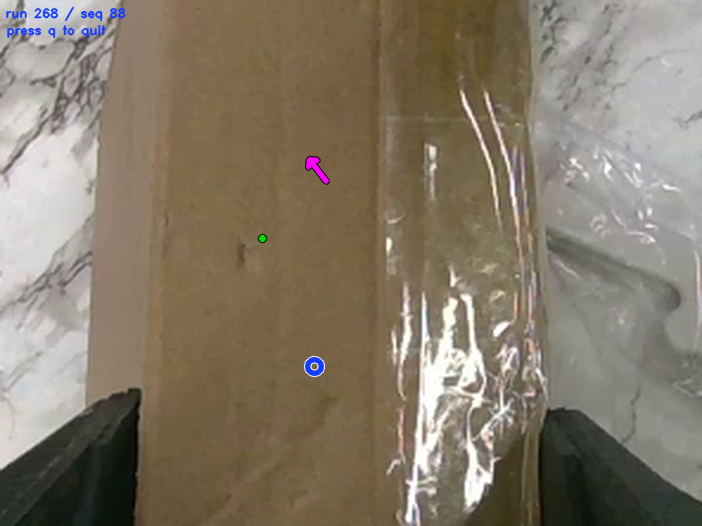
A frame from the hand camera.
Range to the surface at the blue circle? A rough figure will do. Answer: 133 millimetres
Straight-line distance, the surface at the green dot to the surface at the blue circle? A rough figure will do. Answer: 20 millimetres
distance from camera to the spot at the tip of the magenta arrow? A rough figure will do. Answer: 141 millimetres
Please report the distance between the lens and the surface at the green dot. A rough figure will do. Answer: 136 millimetres
